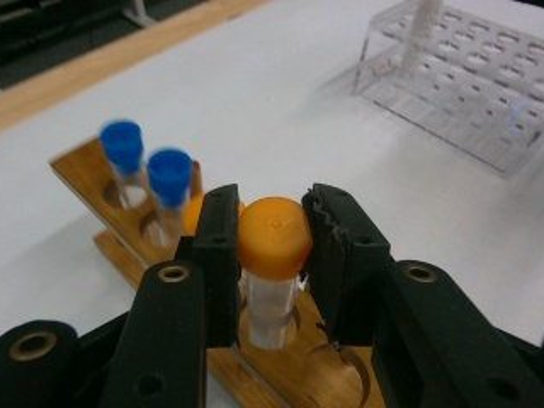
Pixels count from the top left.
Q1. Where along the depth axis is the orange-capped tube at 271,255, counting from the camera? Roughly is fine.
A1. About 9 cm from the camera.

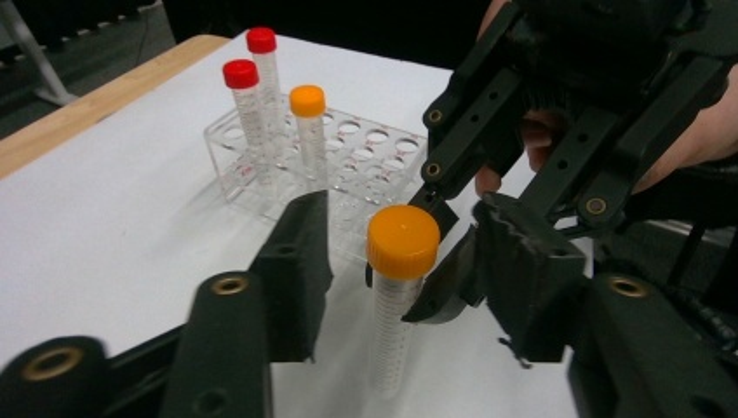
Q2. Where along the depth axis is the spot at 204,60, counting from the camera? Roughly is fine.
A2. About 51 cm from the camera.

